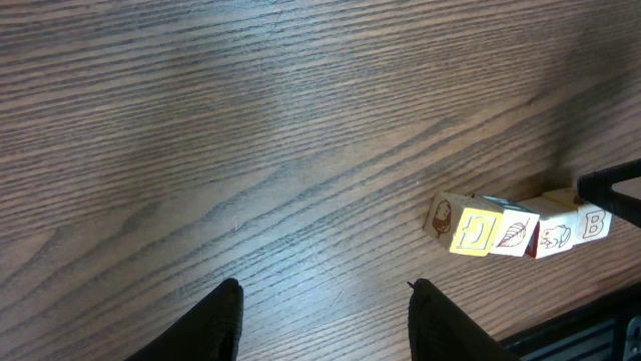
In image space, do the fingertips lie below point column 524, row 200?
yes

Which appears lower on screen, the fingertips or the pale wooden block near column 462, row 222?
the fingertips

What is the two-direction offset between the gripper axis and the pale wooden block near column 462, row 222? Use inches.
3.3 right; 1.3 down

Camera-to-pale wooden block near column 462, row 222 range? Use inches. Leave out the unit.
7.5

